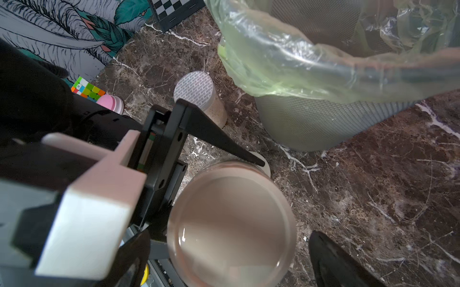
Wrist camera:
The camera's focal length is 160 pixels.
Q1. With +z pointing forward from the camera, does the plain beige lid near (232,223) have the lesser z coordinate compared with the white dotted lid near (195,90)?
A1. yes

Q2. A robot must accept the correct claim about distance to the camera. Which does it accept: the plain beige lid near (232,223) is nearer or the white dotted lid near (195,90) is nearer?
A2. the plain beige lid is nearer

